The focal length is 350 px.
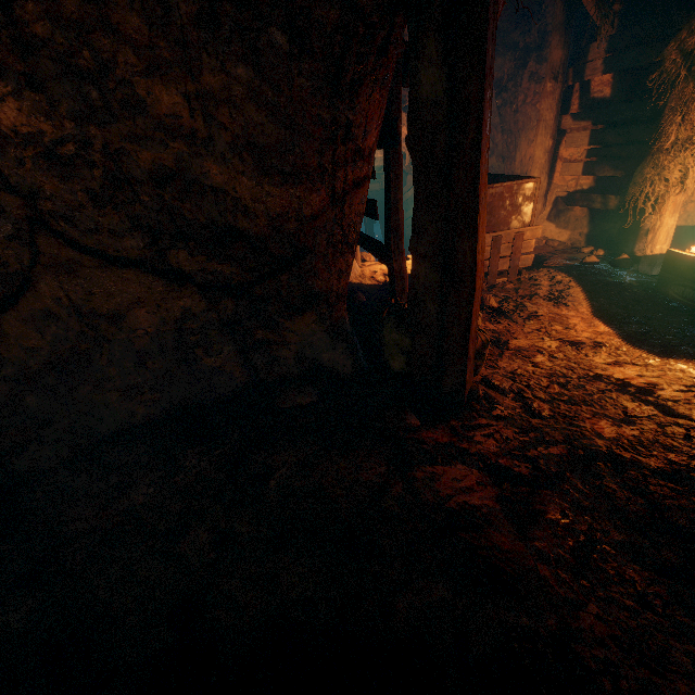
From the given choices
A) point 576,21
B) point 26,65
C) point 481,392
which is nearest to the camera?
point 26,65

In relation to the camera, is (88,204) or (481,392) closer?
(88,204)

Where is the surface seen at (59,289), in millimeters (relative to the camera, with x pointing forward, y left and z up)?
(2695, 2236, 451)

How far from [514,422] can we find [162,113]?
3433 millimetres

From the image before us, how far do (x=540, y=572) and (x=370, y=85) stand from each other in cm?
337

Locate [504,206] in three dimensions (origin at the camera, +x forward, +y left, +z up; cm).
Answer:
(522, -236, 211)

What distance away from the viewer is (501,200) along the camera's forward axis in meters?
5.16

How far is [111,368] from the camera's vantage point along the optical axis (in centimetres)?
302

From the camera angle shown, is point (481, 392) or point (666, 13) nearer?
point (481, 392)

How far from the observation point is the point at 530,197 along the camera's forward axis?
5234 millimetres

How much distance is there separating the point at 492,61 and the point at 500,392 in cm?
246

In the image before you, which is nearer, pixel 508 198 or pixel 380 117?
pixel 380 117

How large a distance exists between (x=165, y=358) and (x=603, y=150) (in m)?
7.62

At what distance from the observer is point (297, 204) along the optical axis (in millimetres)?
2709

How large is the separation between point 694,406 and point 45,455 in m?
5.15

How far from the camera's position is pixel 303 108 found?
244 cm

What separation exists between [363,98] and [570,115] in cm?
613

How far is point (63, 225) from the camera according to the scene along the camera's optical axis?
2.53 meters

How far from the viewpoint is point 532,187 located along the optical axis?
5168 millimetres

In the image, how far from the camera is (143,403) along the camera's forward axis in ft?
10.5

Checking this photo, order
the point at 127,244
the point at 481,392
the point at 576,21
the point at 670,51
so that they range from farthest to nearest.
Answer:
the point at 576,21 > the point at 670,51 > the point at 481,392 > the point at 127,244

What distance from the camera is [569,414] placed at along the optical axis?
295 centimetres

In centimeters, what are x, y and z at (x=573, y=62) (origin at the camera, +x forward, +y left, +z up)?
(642, -418, 526)
